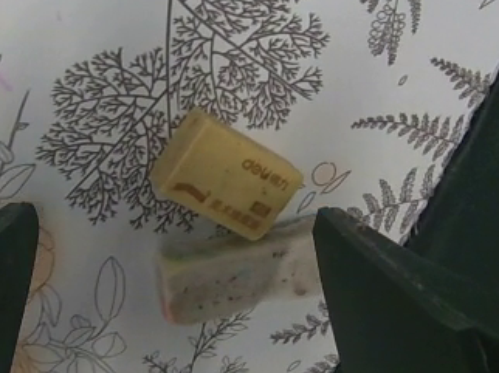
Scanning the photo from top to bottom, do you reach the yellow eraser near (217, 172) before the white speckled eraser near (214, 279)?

yes

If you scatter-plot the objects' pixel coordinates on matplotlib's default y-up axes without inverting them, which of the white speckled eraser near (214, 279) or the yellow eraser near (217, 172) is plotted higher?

the white speckled eraser

